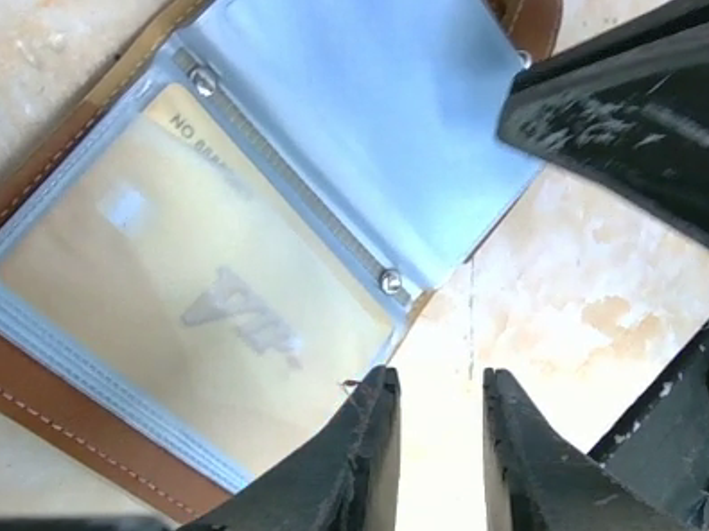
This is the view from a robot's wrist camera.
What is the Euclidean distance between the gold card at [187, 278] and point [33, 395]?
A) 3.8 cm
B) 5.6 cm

A

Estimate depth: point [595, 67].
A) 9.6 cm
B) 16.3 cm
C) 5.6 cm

B

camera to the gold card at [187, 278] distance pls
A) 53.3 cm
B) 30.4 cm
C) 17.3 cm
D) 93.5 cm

C

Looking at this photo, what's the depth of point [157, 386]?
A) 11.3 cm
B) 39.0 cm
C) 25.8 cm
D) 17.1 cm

D

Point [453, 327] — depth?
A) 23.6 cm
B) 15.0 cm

A

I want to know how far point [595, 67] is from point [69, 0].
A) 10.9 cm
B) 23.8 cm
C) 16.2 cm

A

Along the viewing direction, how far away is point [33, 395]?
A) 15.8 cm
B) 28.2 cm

A

